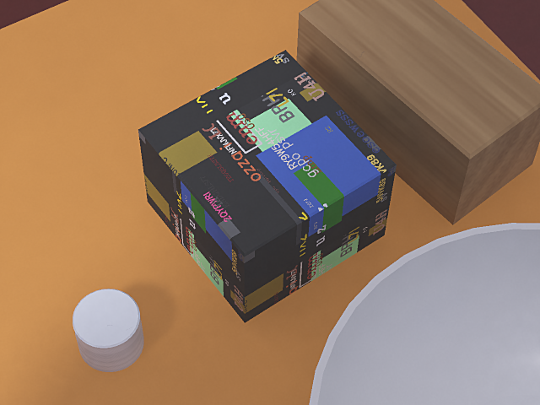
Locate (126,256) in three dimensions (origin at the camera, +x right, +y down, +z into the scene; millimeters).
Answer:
(-63, 24, 521)

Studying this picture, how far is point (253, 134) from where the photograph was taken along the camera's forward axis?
491mm

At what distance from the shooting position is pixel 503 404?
47.8cm

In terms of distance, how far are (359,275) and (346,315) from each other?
0.07m

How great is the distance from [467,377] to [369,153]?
10.0 cm

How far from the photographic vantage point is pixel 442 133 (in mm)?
497

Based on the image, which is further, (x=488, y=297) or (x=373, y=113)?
(x=373, y=113)

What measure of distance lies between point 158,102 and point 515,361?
21.0 centimetres

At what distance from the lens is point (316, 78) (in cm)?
55.6

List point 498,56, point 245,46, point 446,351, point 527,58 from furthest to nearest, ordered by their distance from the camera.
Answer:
1. point 527,58
2. point 245,46
3. point 498,56
4. point 446,351

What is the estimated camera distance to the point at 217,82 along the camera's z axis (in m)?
0.58

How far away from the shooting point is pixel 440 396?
0.48 m

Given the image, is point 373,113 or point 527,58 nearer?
point 373,113

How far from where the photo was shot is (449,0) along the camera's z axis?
24.05 inches

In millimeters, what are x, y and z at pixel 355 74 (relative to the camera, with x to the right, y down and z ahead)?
(38, -57, 526)

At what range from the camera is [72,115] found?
0.56 meters

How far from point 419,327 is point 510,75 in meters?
0.12

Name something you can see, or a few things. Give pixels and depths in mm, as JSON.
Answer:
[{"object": "cylinder", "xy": [108, 330], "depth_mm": 474}]
